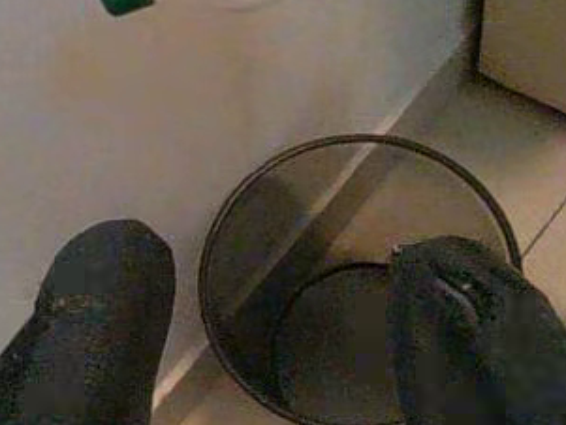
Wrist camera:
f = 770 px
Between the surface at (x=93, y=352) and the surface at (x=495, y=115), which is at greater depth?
surface at (x=495, y=115)
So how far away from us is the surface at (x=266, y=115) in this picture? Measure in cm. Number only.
66.3
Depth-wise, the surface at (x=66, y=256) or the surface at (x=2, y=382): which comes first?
surface at (x=2, y=382)
